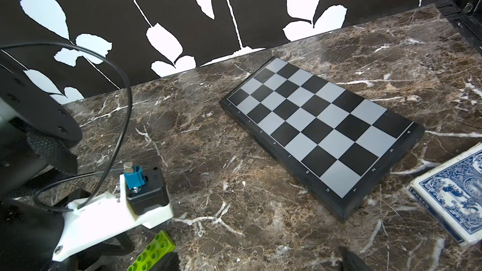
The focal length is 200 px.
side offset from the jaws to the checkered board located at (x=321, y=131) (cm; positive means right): 8.7
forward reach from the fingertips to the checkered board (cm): 19.1
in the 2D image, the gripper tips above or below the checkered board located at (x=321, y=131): below
